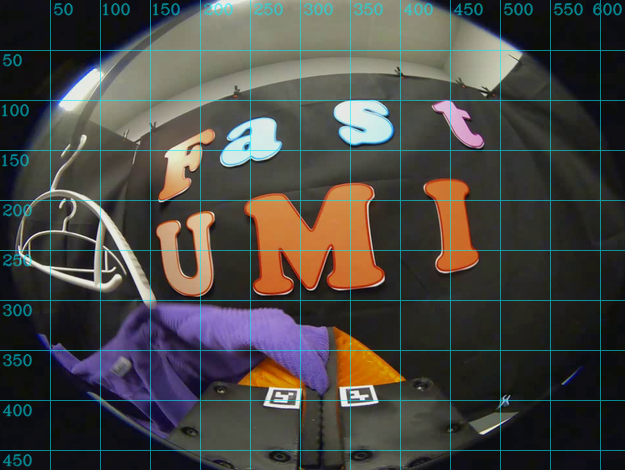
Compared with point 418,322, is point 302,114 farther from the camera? Yes
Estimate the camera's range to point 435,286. ~490 millimeters
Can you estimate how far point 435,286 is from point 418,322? ~124 millimeters
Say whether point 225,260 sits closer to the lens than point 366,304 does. No
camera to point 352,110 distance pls ~615 millimeters
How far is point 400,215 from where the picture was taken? ~533 millimeters
